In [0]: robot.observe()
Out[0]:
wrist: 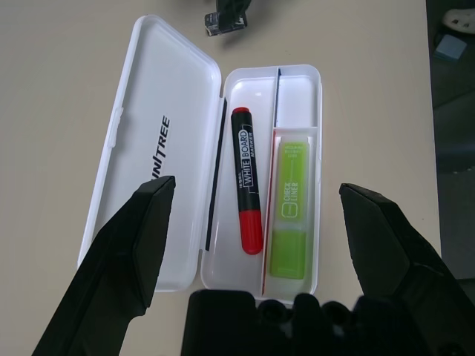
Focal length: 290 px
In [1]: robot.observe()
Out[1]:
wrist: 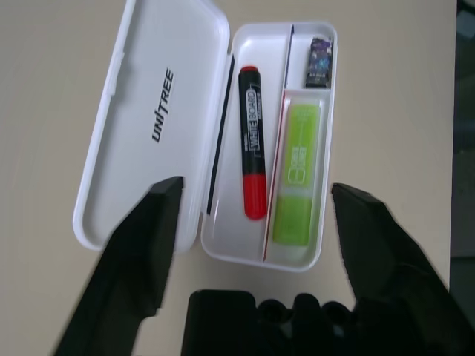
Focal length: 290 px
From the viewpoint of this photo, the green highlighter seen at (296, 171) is 21.5 cm away.
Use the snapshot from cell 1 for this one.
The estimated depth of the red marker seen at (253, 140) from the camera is 22.4 cm.
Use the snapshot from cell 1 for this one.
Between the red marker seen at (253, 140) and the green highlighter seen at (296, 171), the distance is 3.9 cm.
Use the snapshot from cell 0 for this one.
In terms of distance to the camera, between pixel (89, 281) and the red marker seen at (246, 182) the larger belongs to the red marker seen at (246, 182).
